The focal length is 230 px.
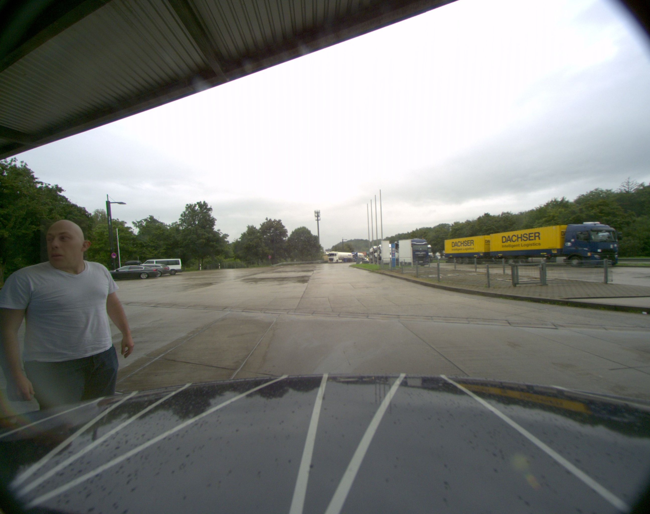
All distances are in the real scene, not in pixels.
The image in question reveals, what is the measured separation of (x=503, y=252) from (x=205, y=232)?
45.6 metres

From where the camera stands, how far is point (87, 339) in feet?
5.23

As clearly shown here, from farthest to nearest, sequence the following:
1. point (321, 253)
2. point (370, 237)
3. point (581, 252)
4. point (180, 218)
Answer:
point (321, 253), point (180, 218), point (370, 237), point (581, 252)

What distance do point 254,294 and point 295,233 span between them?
2208 inches

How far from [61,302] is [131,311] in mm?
8359

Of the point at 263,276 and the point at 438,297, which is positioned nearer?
the point at 438,297

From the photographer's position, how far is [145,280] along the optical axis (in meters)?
21.2

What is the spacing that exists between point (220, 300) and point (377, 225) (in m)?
25.7

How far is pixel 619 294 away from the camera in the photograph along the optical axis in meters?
7.43

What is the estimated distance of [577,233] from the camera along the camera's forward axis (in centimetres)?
2041

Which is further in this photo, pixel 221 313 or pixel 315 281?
pixel 315 281

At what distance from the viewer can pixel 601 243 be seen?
1929 centimetres

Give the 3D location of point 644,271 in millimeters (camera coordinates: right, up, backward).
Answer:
(21729, -830, -15587)

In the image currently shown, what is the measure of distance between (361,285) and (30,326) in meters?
12.4

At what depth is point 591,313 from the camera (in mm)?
5796

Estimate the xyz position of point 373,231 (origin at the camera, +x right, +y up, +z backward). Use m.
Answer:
(6.94, 4.11, -33.89)

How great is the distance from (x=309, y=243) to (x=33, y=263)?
68712 mm

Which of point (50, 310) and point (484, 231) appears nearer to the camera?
point (50, 310)

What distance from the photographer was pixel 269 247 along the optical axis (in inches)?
2262

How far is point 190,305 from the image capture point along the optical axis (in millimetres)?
8621

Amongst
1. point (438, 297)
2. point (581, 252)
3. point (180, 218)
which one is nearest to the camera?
point (438, 297)

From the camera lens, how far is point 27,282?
51.5 inches

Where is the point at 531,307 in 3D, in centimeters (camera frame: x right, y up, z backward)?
(606, -142, -676)
